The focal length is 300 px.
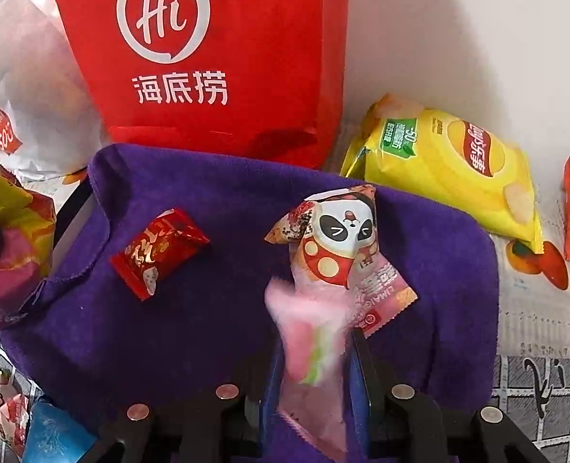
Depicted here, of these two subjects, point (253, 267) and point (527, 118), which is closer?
point (253, 267)

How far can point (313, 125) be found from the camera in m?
0.194

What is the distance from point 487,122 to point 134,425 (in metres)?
0.364

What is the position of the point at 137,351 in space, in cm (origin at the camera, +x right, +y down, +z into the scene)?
(-10.0, 7.6, 16.7)

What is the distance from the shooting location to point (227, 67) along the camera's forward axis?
0.173 metres

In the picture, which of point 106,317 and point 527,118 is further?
point 527,118

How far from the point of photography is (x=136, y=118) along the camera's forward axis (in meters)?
0.236

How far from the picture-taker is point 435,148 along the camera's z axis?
206mm

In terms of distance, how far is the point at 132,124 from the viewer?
0.800 feet

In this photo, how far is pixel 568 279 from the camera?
0.179 m

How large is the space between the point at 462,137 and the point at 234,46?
7.65 inches

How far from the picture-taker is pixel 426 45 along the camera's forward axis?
0.723ft

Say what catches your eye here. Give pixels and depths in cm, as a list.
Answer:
- small pale pink sweet packet (309, 356): 12.3 cm
- panda-printed wrapper (343, 241): 14.7 cm
- purple plush cloth (194, 318): 18.0 cm
- small red sweet wrapper (158, 251): 18.3 cm
- tall red non-woven shopping bag (213, 45): 16.1 cm

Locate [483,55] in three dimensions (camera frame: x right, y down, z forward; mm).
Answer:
(184, -180, 202)

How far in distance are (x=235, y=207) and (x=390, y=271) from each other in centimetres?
12.5

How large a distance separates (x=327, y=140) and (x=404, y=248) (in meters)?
0.106

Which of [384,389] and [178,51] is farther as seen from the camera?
[178,51]

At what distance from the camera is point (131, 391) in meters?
0.151
